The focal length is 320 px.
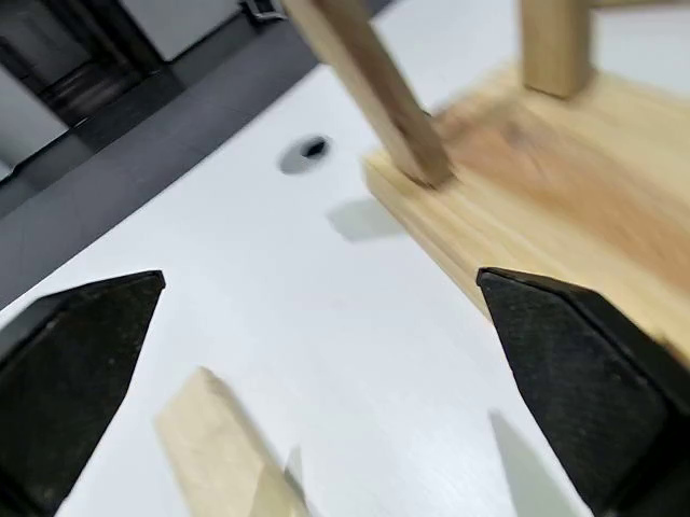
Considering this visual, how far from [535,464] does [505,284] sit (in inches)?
3.82

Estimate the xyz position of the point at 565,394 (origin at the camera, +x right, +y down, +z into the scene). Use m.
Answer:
(0.044, 0.025, 0.064)

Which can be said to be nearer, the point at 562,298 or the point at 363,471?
the point at 562,298

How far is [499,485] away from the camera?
13.2 centimetres

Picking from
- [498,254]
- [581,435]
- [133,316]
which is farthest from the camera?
[498,254]

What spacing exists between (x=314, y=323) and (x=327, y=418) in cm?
6.6

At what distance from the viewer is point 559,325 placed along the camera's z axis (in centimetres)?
6.5

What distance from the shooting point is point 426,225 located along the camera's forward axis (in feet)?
0.699

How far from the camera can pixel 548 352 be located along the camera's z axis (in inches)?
2.73

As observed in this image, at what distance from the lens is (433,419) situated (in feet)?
0.512

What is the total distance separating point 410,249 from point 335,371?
10.3cm

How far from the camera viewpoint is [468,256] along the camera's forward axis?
18.7cm

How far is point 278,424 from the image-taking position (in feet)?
0.592

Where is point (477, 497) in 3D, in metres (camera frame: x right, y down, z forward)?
(0.055, 0.092, 0.132)

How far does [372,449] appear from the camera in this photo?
155mm

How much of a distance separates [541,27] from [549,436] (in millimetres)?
255

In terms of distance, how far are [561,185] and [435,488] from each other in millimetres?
175

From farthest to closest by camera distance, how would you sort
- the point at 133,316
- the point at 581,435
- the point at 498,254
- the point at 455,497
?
the point at 498,254 → the point at 455,497 → the point at 133,316 → the point at 581,435

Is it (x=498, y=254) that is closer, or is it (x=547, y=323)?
(x=547, y=323)

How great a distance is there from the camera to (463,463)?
0.462ft

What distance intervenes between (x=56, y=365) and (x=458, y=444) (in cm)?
14.9

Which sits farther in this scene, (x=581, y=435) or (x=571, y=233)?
(x=571, y=233)

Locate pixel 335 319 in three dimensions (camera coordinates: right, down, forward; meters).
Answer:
(-0.003, 0.033, 0.218)
